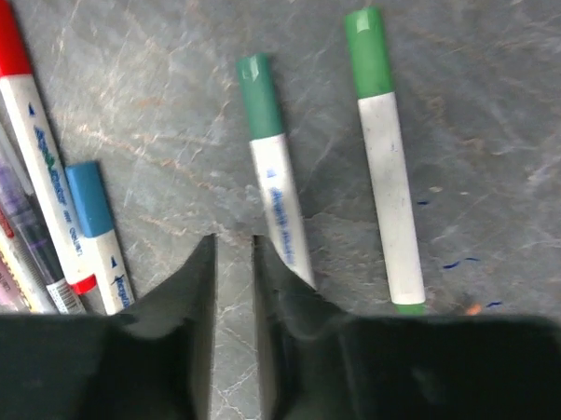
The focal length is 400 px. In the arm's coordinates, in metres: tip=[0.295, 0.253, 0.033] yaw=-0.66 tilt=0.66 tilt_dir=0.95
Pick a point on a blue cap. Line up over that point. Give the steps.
Blue cap: at (83, 175)
Spot straight below the gripper: (237, 224)
Offset right in the image ≈ -0.061 m
Offset up in the image ≈ 0.022 m
Image right, in the arm's axes = (cos(yaw), sin(yaw)) = (cos(-0.66), sin(-0.66)) = (0.790, -0.613)
Image up, in the arm's axes = (-sin(yaw), cos(yaw)) = (0.613, 0.790)
Move = offset right × image right + offset up × image up = -0.061 × (0.790, -0.613) + 0.022 × (0.613, 0.790) = (-0.035, 0.055) m
New position = tip + move = (0.295, 0.253) + (-0.035, 0.055) = (0.260, 0.308) m
Distance to move = √((-0.035)² + 0.055²) = 0.065 m
Lined up before moving (within 0.02 m)? 0.065 ≥ 0.02, so no
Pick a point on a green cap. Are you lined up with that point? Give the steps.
Green cap: at (363, 21)
Spot straight below the gripper: (237, 224)
Offset right in the image ≈ 0.046 m
Offset up in the image ≈ 0.079 m
Image right, in the arm's axes = (cos(yaw), sin(yaw)) = (cos(-0.66), sin(-0.66)) = (0.790, -0.613)
Image up, in the arm's axes = (-sin(yaw), cos(yaw)) = (0.613, 0.790)
Move = offset right × image right + offset up × image up = 0.046 × (0.790, -0.613) + 0.079 × (0.613, 0.790) = (0.085, 0.034) m
New position = tip + move = (0.295, 0.253) + (0.085, 0.034) = (0.380, 0.287) m
Distance to move = √(0.085² + 0.034²) = 0.092 m
Lined up (within 0.02 m)? 0.092 ≥ 0.02, so no
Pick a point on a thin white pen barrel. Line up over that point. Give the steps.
Thin white pen barrel: at (376, 107)
Spot straight below the gripper: (237, 224)
Offset right in the image ≈ 0.054 m
Offset up in the image ≈ 0.048 m
Image right, in the arm's axes = (cos(yaw), sin(yaw)) = (cos(-0.66), sin(-0.66)) = (0.790, -0.613)
Image up, in the arm's axes = (-sin(yaw), cos(yaw)) = (0.613, 0.790)
Move = offset right × image right + offset up × image up = 0.054 × (0.790, -0.613) + 0.048 × (0.613, 0.790) = (0.072, 0.005) m
New position = tip + move = (0.295, 0.253) + (0.072, 0.005) = (0.367, 0.258) m
Distance to move = √(0.072² + 0.005²) = 0.072 m
Lined up before moving (within 0.02 m)? 0.072 ≥ 0.02, so no
